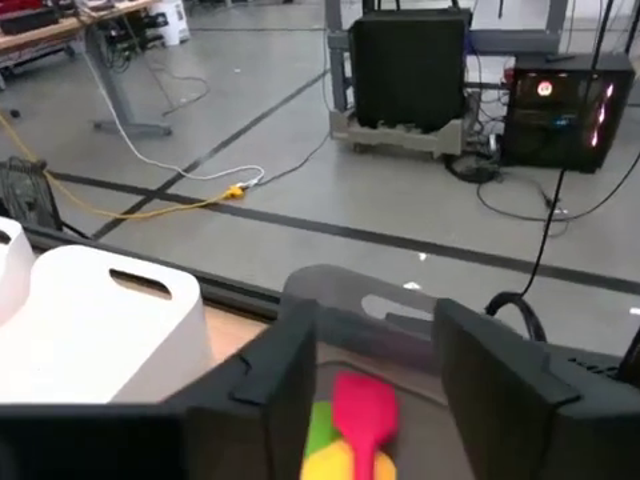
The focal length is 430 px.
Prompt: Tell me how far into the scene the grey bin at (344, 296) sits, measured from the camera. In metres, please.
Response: 0.26

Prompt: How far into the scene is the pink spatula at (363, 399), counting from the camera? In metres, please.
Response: 0.25

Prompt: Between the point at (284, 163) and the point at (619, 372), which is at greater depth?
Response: point at (284, 163)

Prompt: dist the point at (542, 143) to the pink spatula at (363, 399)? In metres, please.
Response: 2.29

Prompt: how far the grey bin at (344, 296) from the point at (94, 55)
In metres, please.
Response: 3.10

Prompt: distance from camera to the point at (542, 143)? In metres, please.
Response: 2.16

